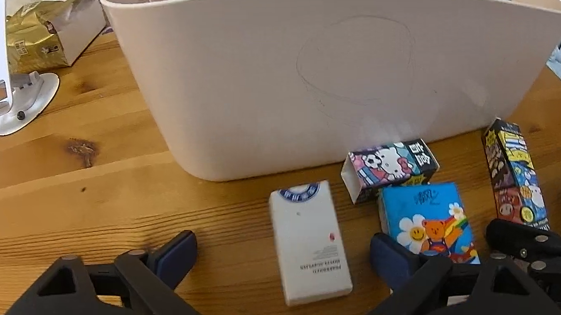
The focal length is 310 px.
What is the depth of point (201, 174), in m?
0.169
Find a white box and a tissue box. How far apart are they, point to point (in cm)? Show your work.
White box: at (308, 238), depth ≈ 14.7 cm
Tissue box: at (402, 163), depth ≈ 16.5 cm
Difference in the image plane ≈ 6.6 cm
Depth difference = 16.5 − 14.7 = 1.8 cm
Distance = √(difference in the image plane² + depth difference²) = √(6.6² + 1.8²) = 6.8 cm
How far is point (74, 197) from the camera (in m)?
0.174
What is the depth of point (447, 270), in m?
0.083
